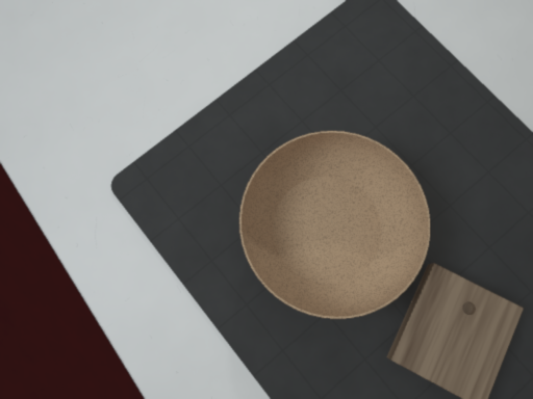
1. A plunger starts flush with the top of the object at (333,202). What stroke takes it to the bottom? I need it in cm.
5.2 centimetres.
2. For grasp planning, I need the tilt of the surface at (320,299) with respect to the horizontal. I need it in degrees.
51 degrees.
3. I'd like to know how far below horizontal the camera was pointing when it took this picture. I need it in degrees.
78 degrees.
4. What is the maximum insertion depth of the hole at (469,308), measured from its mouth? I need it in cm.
0.6 centimetres.
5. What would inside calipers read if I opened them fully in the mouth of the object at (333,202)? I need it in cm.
15.8 centimetres.
